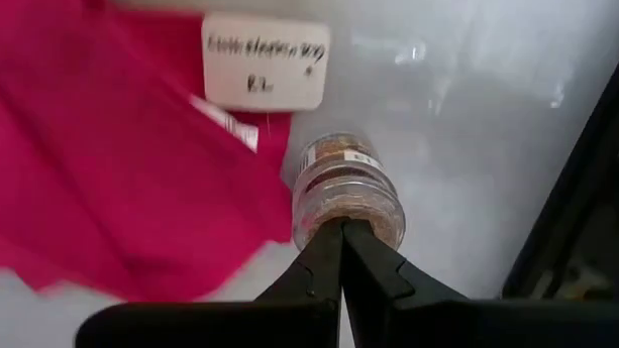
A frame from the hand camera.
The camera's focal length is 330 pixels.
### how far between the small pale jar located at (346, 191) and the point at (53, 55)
The straight-line distance between the small pale jar located at (346, 191) and the point at (53, 55) is 4.5 in.

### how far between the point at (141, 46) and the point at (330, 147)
The straight-line distance between the point at (141, 46) and the point at (330, 147) is 3.3 in.

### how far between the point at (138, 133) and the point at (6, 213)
The straight-line distance between the point at (138, 133) and the point at (6, 213) is 2.7 in.

